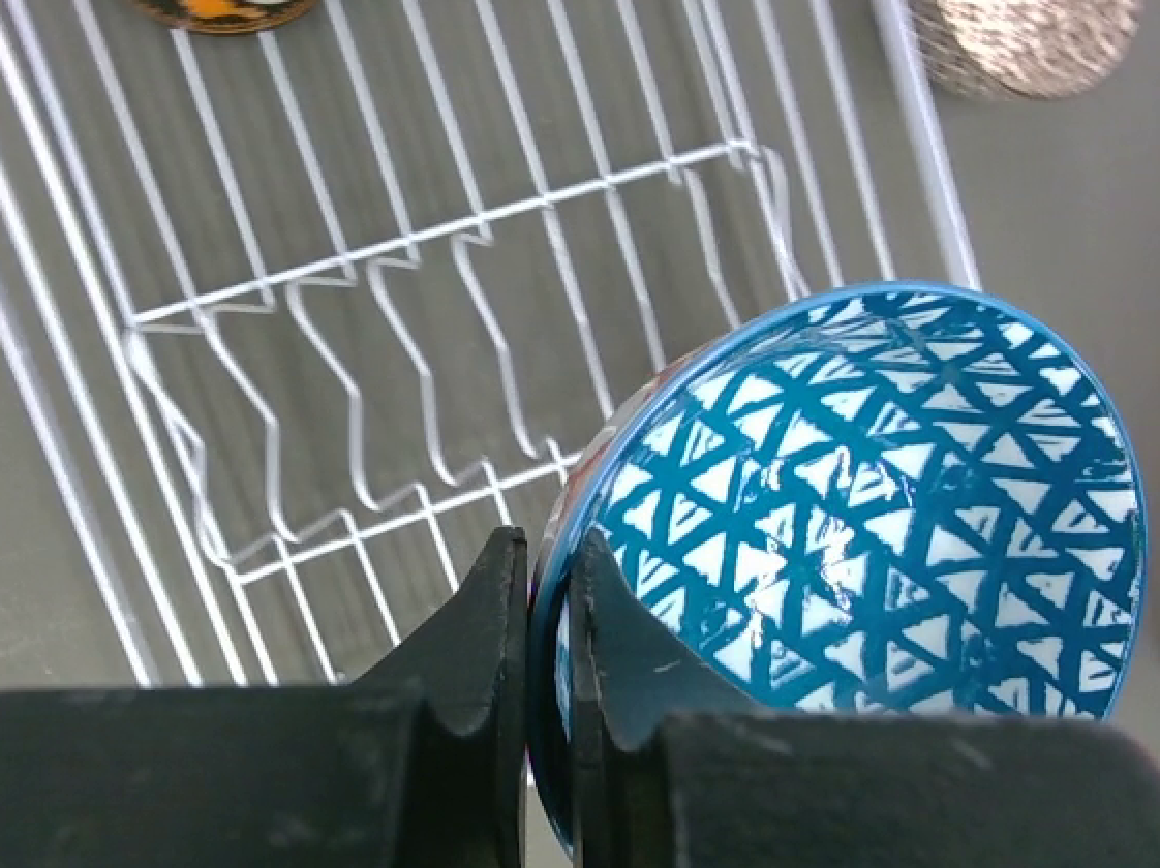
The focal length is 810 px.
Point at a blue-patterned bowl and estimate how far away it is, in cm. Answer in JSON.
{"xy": [873, 499], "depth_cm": 17.5}
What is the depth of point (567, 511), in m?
0.123
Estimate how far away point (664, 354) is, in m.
0.382
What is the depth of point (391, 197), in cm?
34.3
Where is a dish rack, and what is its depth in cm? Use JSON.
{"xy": [325, 277], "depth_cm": 34.1}
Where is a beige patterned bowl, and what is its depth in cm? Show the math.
Location: (1016, 19)
Edge pixels: (914, 22), (1136, 22)
Size in pixels = 1136 - 914 = 222 px
True size ≈ 10.5 cm
Depth = focal length · true size / size in pixels = 810 · 10.5 / 222 = 38.3 cm
